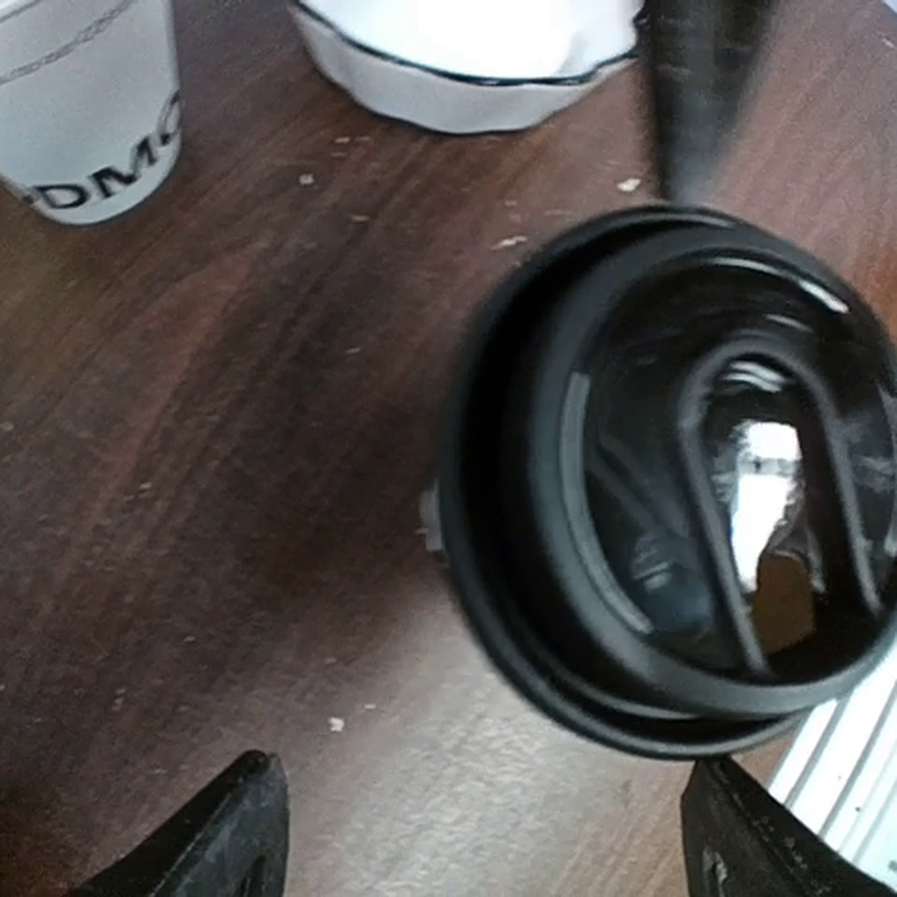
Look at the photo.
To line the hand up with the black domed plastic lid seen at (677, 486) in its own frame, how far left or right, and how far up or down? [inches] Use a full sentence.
The in-plane displacement from the gripper axis to the black domed plastic lid seen at (677, 486) amounts to 0.9 in right and 2.1 in up.
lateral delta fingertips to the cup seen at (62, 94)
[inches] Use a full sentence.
In the left-right direction, the cup seen at (62, 94) is displaced from the claw by 4.2 in left.
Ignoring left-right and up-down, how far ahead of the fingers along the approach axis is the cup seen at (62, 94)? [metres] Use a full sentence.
Ignoring sideways offset, the cup seen at (62, 94) is ahead of the fingertips along the gripper's axis by 0.078 m.
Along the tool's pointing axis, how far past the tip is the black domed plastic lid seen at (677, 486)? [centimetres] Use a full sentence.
Along the tool axis, the black domed plastic lid seen at (677, 486) sits beyond the tool tip by 0.6 cm.
